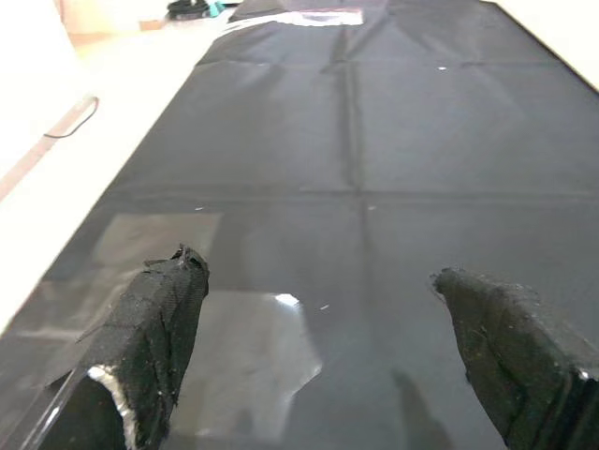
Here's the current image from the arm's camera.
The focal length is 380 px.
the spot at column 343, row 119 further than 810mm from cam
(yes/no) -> No.
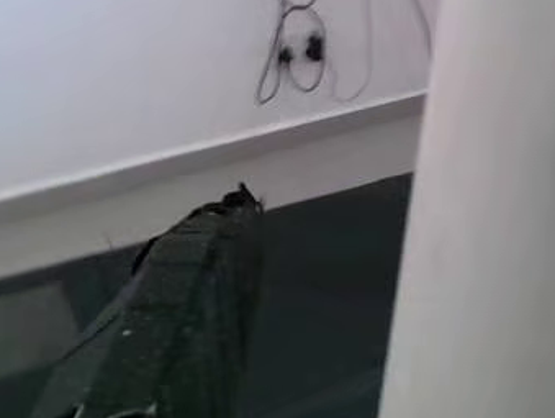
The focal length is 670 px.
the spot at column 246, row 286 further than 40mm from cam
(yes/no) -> Yes.
